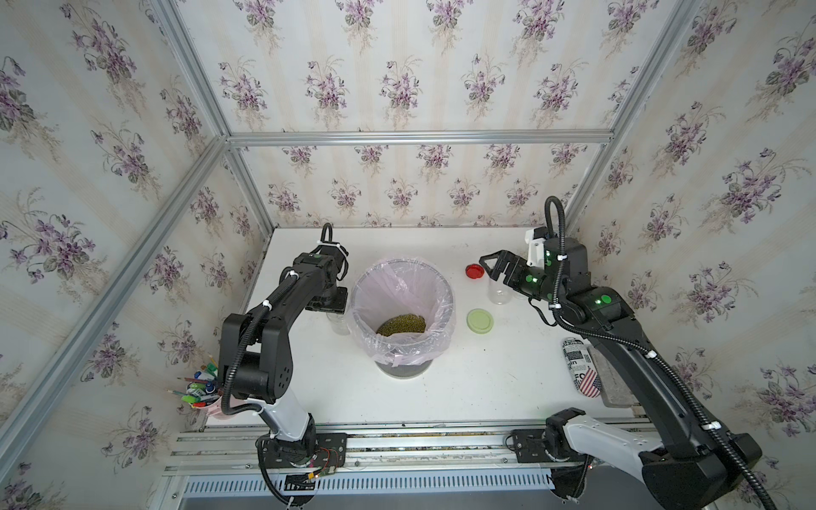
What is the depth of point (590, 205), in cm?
114.6
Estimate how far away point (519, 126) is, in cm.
98.4
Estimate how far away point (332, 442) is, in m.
0.757
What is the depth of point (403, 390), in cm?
84.3
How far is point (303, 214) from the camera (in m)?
1.220
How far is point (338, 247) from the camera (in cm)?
75.4
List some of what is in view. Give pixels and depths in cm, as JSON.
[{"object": "mesh bin with pink bag", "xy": [402, 315], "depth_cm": 95.2}]
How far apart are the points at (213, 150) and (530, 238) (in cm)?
88.0
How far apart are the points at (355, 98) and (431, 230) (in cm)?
56.5
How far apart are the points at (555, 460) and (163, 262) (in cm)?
103.5
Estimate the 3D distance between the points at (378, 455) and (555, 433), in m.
0.404
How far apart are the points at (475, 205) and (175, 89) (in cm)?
96.6
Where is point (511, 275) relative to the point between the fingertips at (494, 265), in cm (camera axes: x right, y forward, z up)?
0.5, -10.8, -1.7
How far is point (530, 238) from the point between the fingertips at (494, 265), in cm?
11.1
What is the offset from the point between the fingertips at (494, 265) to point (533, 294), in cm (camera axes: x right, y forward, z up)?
4.2, -12.5, -5.4
